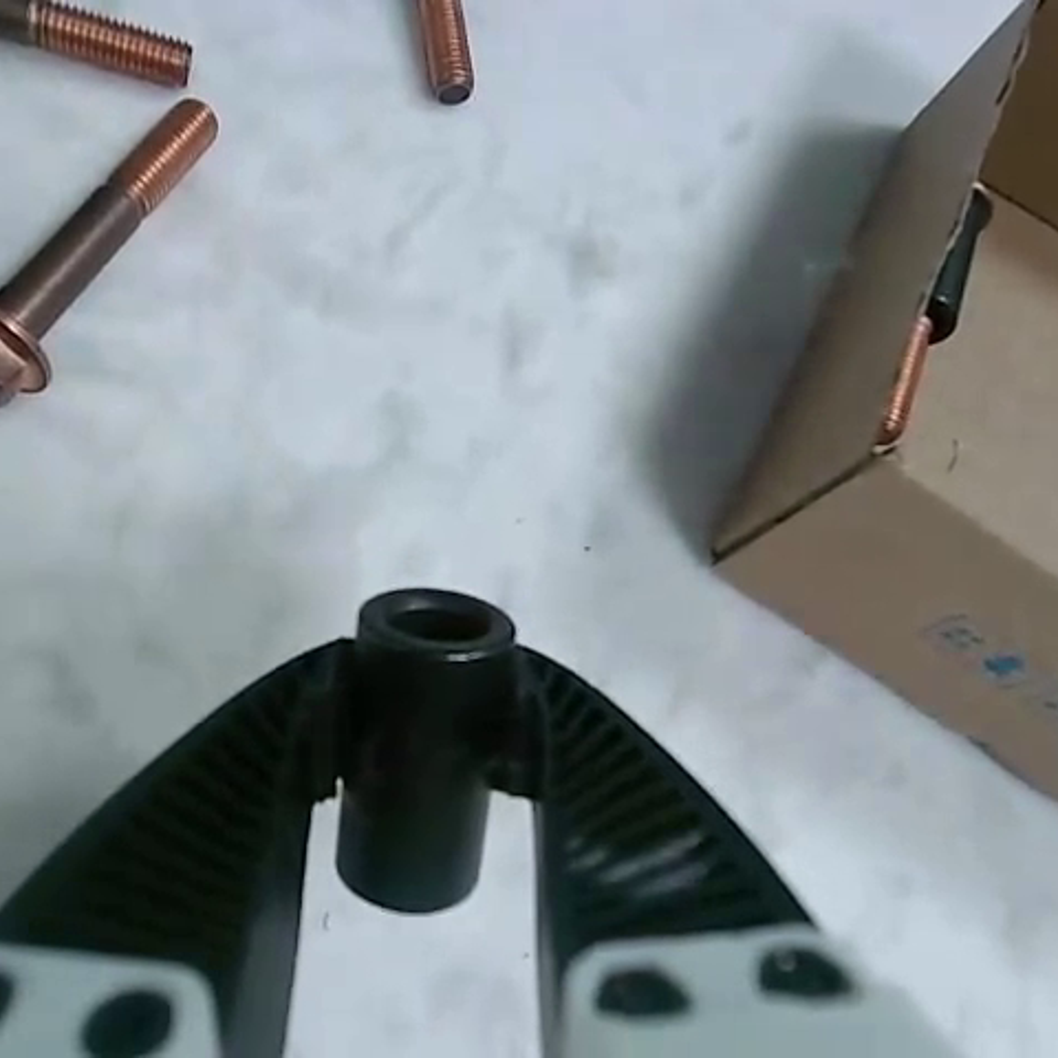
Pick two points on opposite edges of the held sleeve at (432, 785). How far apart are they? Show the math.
Physical size ≈ 4.1 cm
Edge pixels: (431, 911), (436, 592)
Size in pixels = √((436 − 431)² + (911 − 592)²) = 319 px
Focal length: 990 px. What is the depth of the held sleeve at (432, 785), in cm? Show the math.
Depth = focal length × physical size ÷ size in pixels = 990 × 4.1 ÷ 319 = 12.7 cm
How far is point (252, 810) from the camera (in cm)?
9.9
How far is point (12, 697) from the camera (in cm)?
15.2
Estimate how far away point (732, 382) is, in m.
0.21
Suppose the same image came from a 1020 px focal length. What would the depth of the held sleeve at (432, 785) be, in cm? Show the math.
Depth = focal length × physical size ÷ size in pixels = 1020 × 4.1 ÷ 319 = 13.1 cm
